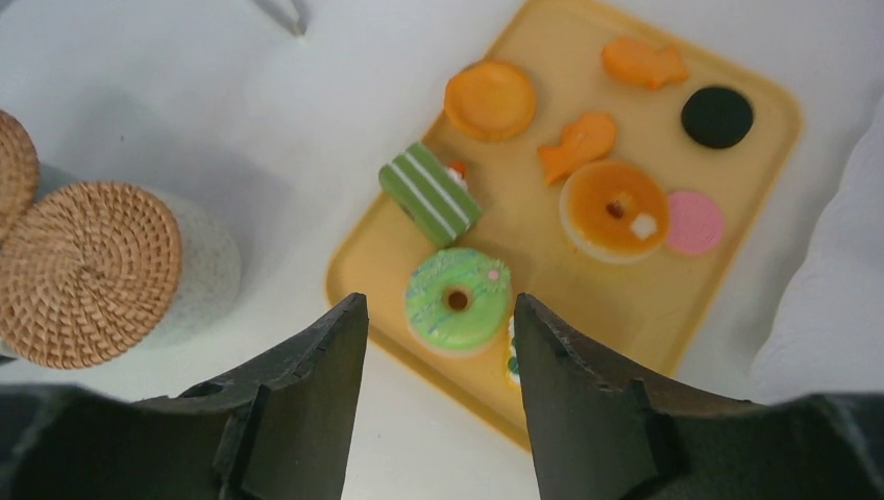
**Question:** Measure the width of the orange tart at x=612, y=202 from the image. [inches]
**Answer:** ~2.6 inches

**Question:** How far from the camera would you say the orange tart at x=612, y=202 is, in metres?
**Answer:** ~0.286 metres

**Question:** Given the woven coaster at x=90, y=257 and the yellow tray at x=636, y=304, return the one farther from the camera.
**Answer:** the yellow tray

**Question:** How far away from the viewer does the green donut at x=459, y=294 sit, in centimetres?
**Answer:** ~28.4 centimetres

